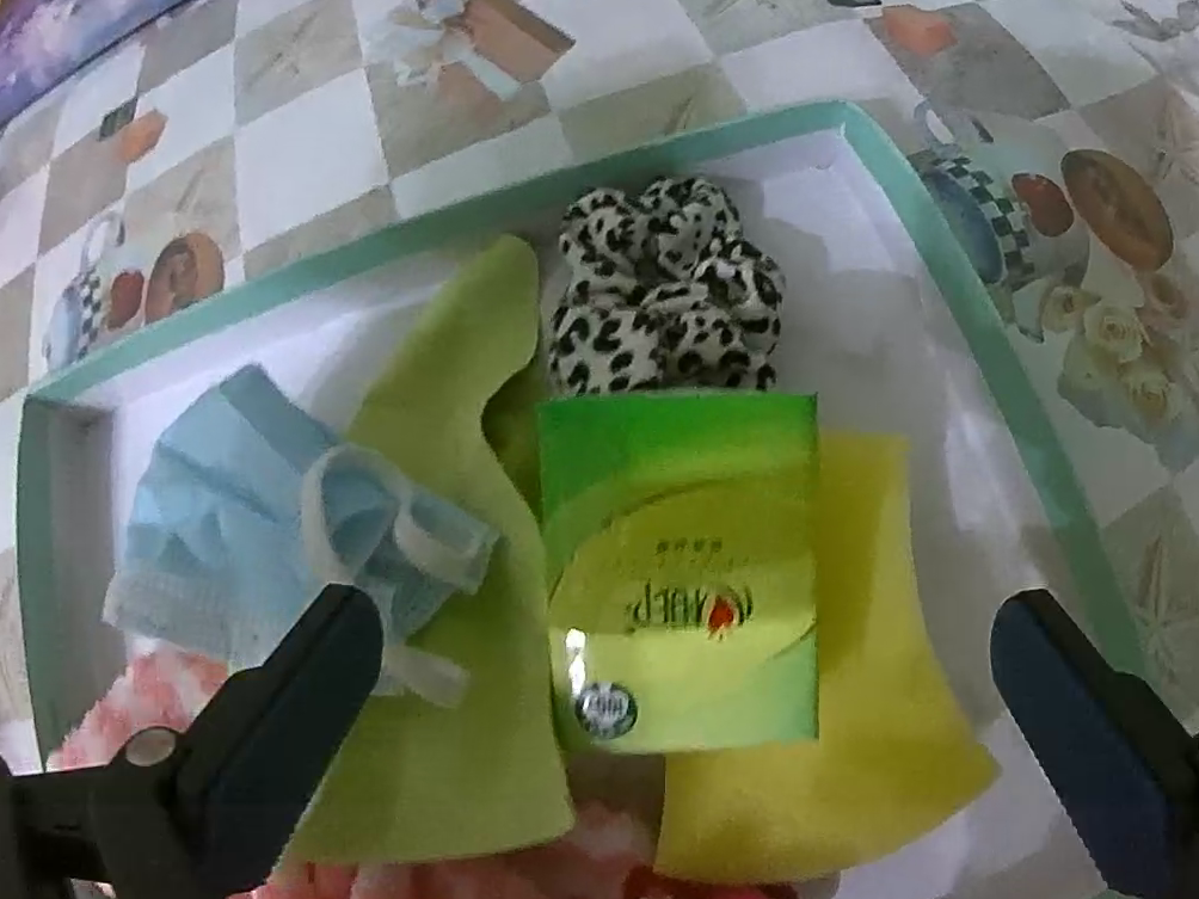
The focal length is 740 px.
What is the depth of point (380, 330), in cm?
21.1
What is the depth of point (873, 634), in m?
0.143
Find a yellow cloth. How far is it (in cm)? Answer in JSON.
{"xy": [847, 681], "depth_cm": 14.0}
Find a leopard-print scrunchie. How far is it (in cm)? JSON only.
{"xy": [666, 285], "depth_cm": 18.0}
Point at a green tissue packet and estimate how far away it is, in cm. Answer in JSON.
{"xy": [686, 573], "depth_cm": 11.9}
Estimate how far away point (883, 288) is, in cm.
20.9
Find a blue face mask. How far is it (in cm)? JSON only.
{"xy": [235, 503], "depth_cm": 13.4}
